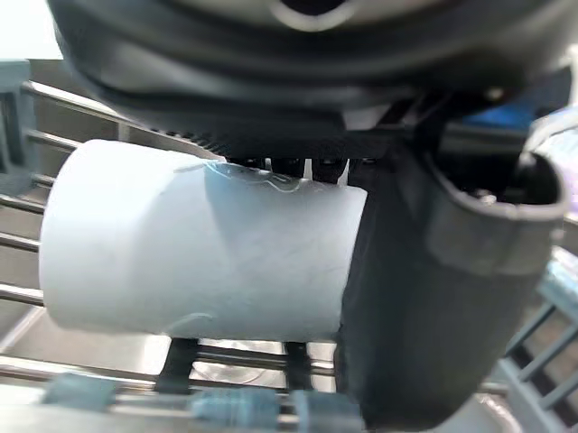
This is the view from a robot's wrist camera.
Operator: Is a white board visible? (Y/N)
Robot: N
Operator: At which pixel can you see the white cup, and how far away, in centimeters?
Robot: (190,243), 7.4 cm
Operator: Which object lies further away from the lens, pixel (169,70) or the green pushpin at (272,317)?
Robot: No green pushpin in view
